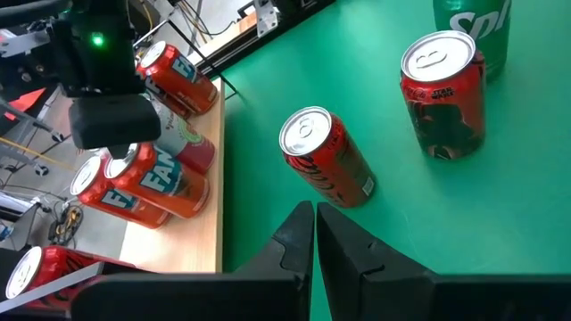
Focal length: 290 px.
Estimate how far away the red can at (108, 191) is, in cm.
37.4
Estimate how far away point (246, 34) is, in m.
0.667
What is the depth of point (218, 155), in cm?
44.0
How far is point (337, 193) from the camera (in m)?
0.303
